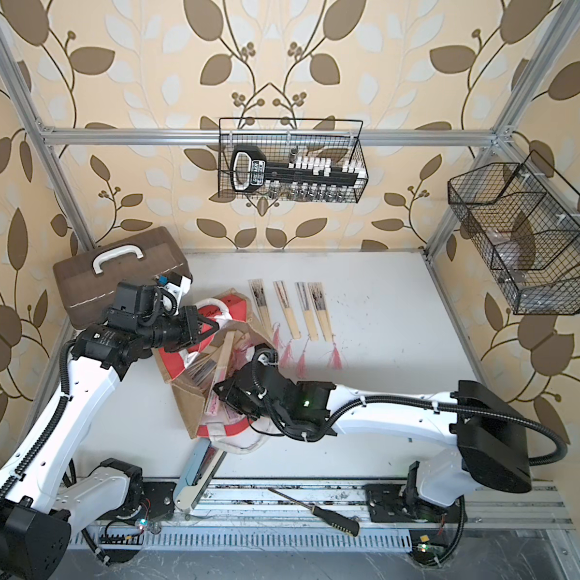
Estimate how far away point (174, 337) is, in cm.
63.2
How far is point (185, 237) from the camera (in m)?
1.217
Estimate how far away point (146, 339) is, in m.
0.596
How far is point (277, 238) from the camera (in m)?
1.217
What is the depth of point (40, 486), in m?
0.397
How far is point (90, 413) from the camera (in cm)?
45.4
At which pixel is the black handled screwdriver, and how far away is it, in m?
(343, 523), 0.710 m
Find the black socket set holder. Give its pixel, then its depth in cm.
(250, 171), 85.3 cm
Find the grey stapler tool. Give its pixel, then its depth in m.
(206, 461), 0.784 m
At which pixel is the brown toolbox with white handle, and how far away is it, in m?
(91, 278), 0.893 m
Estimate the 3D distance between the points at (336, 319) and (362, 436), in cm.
54.6
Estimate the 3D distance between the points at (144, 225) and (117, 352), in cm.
75.0
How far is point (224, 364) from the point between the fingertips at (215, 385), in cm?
5.2
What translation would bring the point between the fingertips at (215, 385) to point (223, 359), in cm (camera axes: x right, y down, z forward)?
1.5, -4.9, 4.5
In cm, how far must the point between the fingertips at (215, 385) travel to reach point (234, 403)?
10.5
